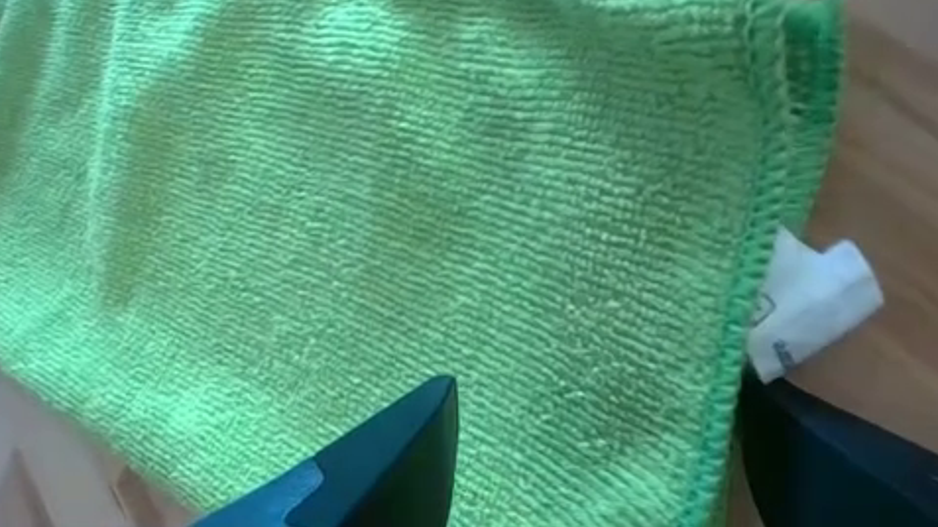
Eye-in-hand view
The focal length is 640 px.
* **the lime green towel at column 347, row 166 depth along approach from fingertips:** 6 centimetres
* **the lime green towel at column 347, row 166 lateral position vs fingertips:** left 6 centimetres
